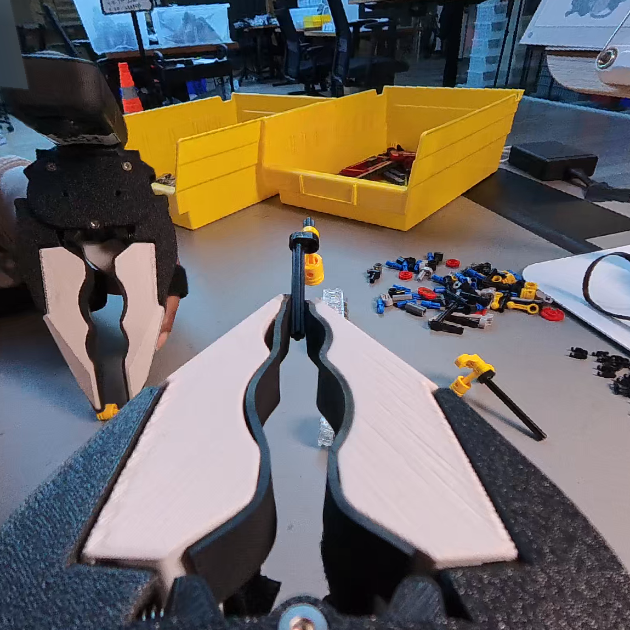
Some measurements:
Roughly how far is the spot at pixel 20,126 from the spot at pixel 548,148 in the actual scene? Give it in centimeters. 571
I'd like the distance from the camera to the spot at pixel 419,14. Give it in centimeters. 360
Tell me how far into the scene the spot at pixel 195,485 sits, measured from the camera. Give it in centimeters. 7
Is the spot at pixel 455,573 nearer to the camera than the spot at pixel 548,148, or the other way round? spot at pixel 455,573
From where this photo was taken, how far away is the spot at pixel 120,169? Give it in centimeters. 28
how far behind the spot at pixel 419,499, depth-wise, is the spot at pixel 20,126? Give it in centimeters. 475
